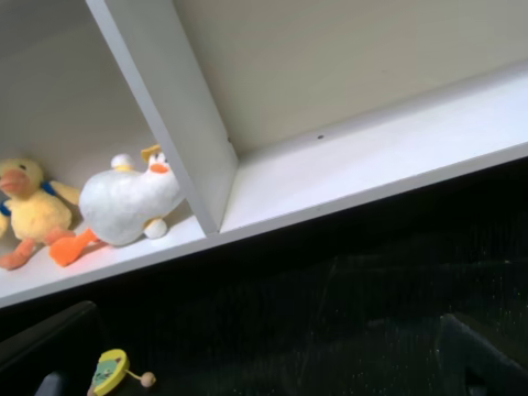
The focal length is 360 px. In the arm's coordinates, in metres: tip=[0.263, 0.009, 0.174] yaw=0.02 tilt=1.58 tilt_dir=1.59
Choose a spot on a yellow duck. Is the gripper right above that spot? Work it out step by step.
Yellow duck: pixel (37, 213)
Where the gripper would land: below the picture
Error right in the picture: about -0.317 m
Error up in the picture: about 0.289 m
Picture right, in the arm's axes = (cos(yaw), sin(yaw)) = (cos(0.02), sin(0.02)) = (1.000, 0.020)
Picture up, in the arm's axes = (-sin(yaw), cos(yaw)) = (-0.020, 1.000)
Move = error right * picture right + error up * picture up = -0.317 * (1.000, 0.020) + 0.289 * (-0.020, 1.000) = (-0.323, 0.283) m
New position = tip + move = (0.263, 0.009) + (-0.323, 0.283) = (-0.060, 0.292) m
Length of the move = sqrt((-0.323)^2 + 0.283^2) = 0.429 m
Lined up (within 0.02 m)? 0.429 >= 0.02, so no
